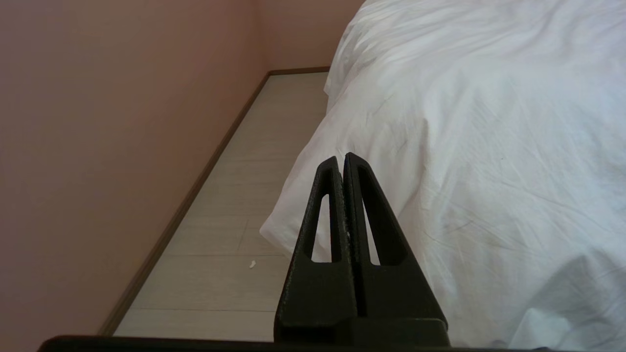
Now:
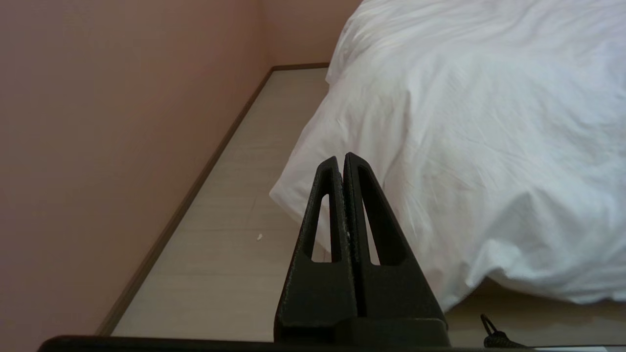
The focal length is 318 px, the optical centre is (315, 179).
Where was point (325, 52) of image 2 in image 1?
[324, 55]
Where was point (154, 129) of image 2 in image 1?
[137, 146]
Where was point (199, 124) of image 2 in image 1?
[189, 137]
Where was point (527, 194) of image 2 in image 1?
[582, 257]
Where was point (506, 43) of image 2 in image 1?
[540, 58]
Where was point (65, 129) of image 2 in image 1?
[26, 155]
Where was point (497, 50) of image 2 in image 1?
[531, 67]
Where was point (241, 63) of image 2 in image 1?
[236, 69]
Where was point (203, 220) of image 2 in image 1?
[192, 243]
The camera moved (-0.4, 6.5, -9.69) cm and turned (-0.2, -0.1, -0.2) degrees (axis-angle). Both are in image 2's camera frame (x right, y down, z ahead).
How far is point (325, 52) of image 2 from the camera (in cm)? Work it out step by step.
In image 1: (324, 55)
Lens distortion: small
Corrected for the turn = (324, 55) rotated by (0.2, 0.1, 0.2) degrees = (325, 54)
Parallax in y = 54 - 52 = 2 px, too small to triangulate
Estimated depth ≈ 291.5 cm
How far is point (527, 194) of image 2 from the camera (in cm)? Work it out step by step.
In image 1: (582, 257)
Lens distortion: small
Corrected for the turn = (582, 257) rotated by (0.2, 0.1, 0.2) degrees = (582, 257)
Parallax in y = 257 - 194 = 63 px
Pixels from centre = 257 - 179 = 78 px
Depth = (focal length * move down - pixels from centre * move ahead) / parallax = (318 * 6.5 - 78 * (-9.69)) / 63 = (2067 - (-755.82)) / 63 = 2822.82 / 63 = 44.8 cm
